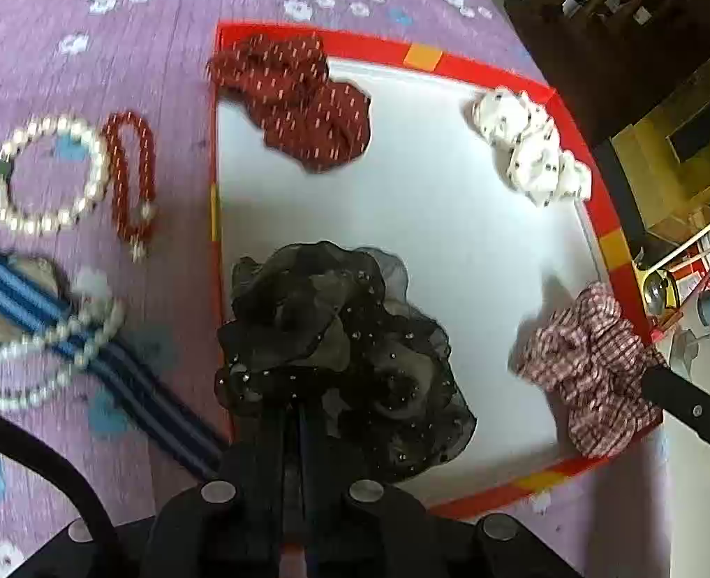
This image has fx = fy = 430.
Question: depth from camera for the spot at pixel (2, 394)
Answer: Approximately 128mm.

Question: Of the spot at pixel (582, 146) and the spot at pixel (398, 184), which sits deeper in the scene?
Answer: I think the spot at pixel (582, 146).

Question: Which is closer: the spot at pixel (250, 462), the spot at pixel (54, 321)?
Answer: The spot at pixel (250, 462) is closer.

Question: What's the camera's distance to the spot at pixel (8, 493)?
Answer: About 115mm.

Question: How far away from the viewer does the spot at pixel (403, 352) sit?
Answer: It's about 129mm away.

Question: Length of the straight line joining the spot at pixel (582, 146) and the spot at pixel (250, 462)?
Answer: Best guess: 320mm.

